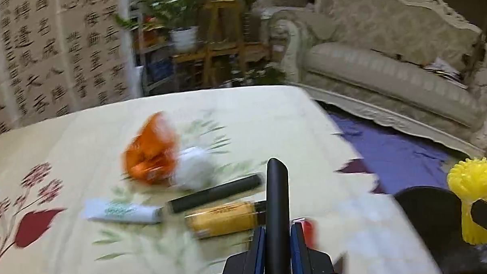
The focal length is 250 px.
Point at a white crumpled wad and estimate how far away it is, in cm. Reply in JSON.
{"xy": [195, 165], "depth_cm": 22.0}
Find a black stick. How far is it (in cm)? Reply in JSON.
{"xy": [277, 224], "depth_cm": 12.2}
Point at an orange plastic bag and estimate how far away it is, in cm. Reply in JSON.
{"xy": [149, 155], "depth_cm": 20.9}
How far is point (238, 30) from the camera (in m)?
1.22
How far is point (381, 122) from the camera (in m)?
1.56
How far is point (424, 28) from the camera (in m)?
1.54
